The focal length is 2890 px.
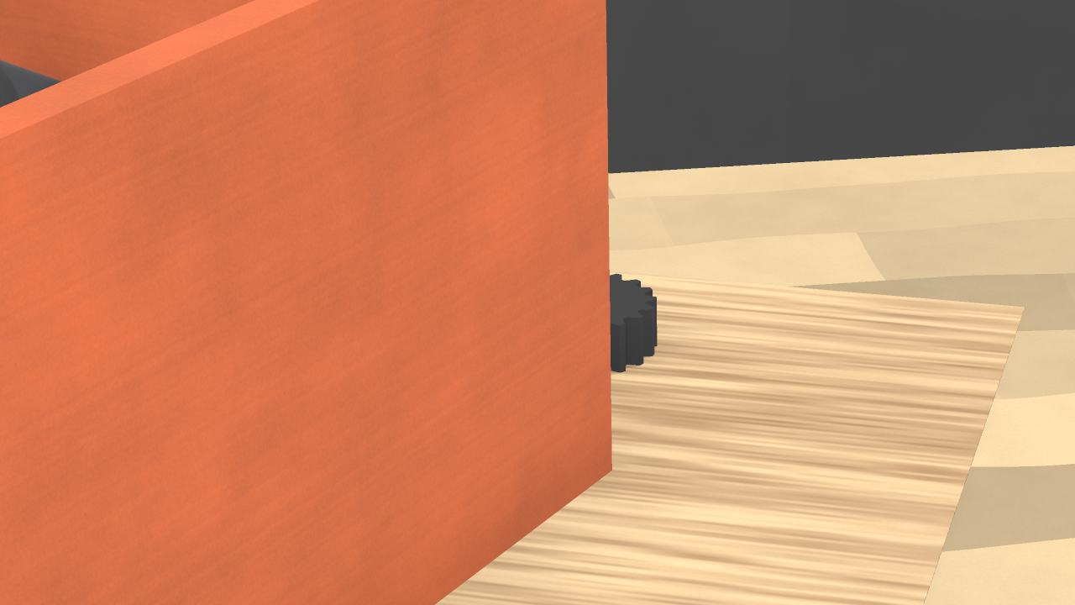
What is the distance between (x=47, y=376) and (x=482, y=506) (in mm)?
188

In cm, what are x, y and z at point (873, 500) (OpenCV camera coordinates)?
(9.2, 5.4, 79.0)

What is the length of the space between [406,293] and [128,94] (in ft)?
0.410

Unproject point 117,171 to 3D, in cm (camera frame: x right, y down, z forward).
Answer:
(-8.7, -2.7, 59.6)

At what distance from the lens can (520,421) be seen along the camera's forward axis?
76.0 cm

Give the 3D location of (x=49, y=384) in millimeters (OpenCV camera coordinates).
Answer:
(-100, 17, 589)

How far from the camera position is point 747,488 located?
2.618ft

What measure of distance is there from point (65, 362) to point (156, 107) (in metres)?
0.057

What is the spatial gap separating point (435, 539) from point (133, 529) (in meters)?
0.127

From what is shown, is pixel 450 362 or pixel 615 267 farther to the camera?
pixel 615 267

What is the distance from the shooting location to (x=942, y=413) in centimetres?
84.1

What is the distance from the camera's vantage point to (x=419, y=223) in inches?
27.55

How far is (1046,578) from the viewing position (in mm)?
746

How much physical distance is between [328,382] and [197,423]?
50 mm

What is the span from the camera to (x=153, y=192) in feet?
1.993

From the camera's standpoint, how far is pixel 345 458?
2.266ft

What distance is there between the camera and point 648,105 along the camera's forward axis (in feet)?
4.442

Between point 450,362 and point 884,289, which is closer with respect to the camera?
point 450,362

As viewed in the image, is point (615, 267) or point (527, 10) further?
point (615, 267)

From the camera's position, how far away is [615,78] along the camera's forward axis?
134.7 centimetres

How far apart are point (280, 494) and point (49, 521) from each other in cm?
8.3
